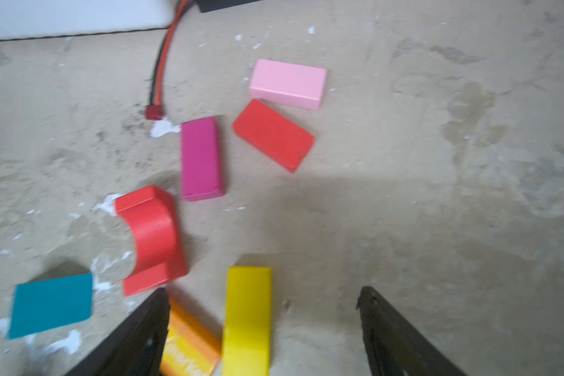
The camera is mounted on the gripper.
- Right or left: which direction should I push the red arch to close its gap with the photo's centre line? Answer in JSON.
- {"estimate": "right"}
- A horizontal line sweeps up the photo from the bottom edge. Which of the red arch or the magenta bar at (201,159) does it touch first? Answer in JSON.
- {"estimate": "the red arch"}
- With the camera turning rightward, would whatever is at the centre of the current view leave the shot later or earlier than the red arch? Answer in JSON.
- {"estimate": "later"}
